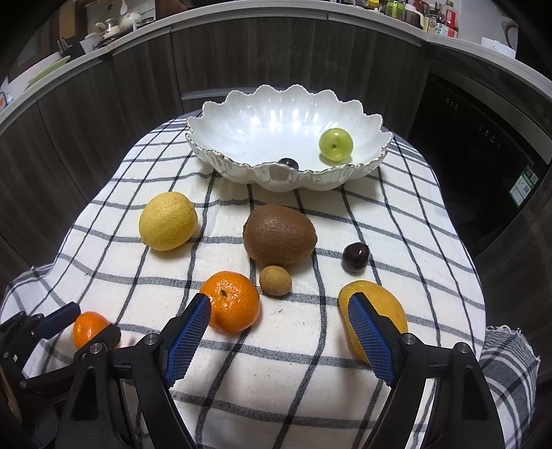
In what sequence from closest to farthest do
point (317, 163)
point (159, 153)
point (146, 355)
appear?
point (146, 355) < point (317, 163) < point (159, 153)

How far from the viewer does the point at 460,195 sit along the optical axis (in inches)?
16.87

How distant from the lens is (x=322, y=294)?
0.181 m

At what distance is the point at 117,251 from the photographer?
0.649ft

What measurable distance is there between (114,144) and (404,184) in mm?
1211

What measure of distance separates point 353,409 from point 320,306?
0.097m

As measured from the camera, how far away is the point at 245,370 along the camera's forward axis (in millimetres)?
140

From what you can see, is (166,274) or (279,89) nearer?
(166,274)

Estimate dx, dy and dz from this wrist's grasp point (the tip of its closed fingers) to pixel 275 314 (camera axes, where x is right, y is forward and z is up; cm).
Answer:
(-0.4, 4.1, -2.7)

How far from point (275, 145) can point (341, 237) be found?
183 millimetres

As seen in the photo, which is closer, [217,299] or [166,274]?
[217,299]

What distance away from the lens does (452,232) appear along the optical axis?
22.7 centimetres

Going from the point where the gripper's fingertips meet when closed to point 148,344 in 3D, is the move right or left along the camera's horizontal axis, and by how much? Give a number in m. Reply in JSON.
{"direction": "left", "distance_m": 0.054}

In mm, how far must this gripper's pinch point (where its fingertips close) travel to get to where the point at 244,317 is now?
34

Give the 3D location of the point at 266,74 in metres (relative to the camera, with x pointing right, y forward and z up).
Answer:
(-0.050, 0.634, 0.622)

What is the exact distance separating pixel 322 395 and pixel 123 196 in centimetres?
34.6

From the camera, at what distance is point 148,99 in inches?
27.62

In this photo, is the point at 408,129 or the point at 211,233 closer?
the point at 211,233

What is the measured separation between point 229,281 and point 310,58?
2.659ft

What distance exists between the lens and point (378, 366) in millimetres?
69

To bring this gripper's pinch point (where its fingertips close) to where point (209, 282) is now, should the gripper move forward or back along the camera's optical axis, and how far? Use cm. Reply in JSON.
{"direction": "forward", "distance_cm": 2.0}

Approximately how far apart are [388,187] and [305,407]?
28.6 centimetres

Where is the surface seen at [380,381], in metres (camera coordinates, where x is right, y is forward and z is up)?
(0.084, 0.133, -0.119)

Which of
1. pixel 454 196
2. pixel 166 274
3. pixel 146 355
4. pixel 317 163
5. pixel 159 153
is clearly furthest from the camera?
pixel 454 196

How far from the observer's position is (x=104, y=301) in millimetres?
160

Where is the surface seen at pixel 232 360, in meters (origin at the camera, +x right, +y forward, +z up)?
(-0.037, 0.145, -0.096)

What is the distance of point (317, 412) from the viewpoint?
0.120 metres
